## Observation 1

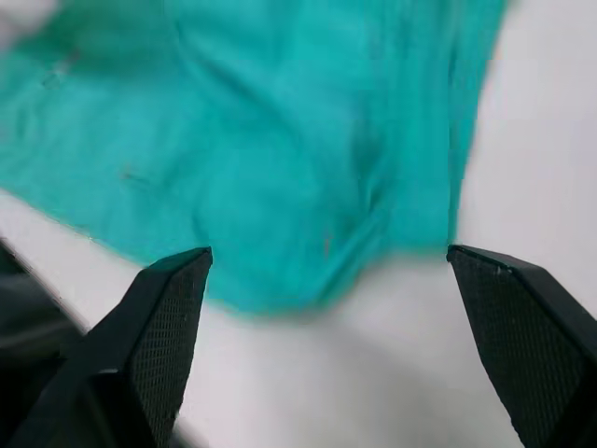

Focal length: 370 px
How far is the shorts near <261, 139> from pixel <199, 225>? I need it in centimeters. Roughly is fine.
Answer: Roughly 5 centimetres in a straight line.
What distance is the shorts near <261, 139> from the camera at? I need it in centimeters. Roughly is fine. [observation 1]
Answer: About 19 centimetres.
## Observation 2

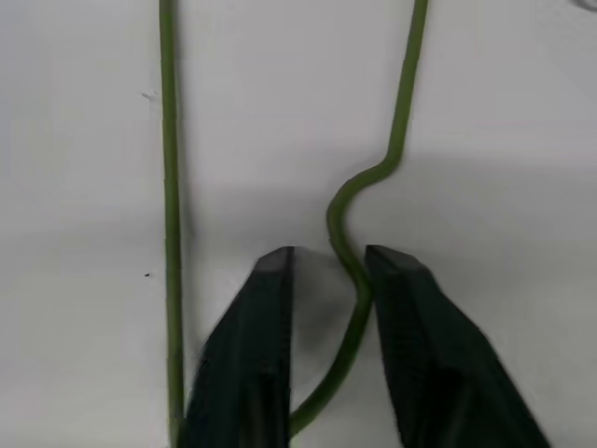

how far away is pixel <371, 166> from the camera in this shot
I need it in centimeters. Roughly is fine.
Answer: It's about 10 centimetres away.
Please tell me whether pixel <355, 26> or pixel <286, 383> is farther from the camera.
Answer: Pixel <355, 26> sits farther back.
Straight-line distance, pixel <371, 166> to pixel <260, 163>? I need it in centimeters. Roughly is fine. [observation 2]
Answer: ~3 centimetres
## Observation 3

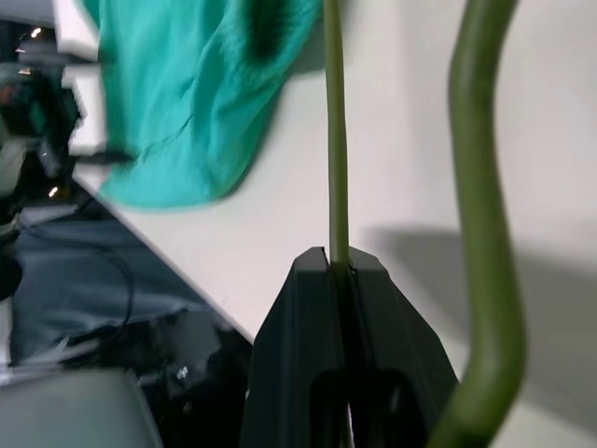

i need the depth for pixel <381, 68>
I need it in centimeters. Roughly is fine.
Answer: 13 centimetres.
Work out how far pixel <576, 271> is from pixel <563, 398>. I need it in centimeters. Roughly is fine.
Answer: I get 4 centimetres.
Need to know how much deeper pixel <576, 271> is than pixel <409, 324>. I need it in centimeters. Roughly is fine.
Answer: It's 3 centimetres deeper.
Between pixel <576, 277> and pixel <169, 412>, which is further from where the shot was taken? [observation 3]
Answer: Pixel <169, 412> is further away.
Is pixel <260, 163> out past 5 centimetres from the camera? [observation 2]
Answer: Yes.
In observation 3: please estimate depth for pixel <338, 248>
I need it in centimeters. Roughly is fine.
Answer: I'd estimate 8 centimetres.
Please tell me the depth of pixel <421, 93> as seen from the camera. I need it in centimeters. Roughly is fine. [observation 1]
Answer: The camera is 19 centimetres from pixel <421, 93>.
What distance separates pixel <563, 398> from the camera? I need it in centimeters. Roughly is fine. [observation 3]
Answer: Its depth is about 10 centimetres.
